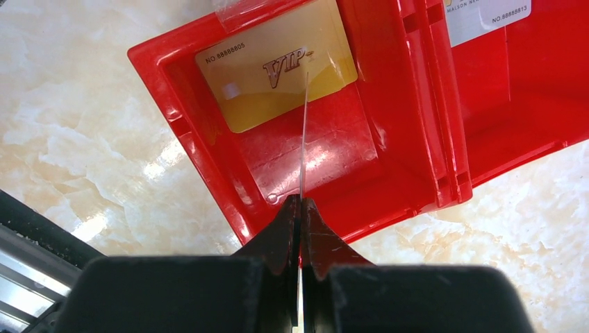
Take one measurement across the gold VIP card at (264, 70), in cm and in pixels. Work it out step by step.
Physical size: about 9.0 cm
Edge pixels: (213, 93), (346, 36)
Size in the image = sqrt((346 - 213)^2 + (93 - 36)^2) = 145 px
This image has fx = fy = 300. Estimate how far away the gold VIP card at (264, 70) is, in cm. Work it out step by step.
Depth = focal length * physical size / size in the image = 300 * 9.0 / 145 = 18.6 cm
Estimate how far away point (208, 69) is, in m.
0.177
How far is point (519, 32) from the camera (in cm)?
20.8
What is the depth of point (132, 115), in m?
0.197
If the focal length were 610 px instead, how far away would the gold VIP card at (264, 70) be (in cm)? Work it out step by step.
Depth = focal length * physical size / size in the image = 610 * 9.0 / 145 = 37.9 cm
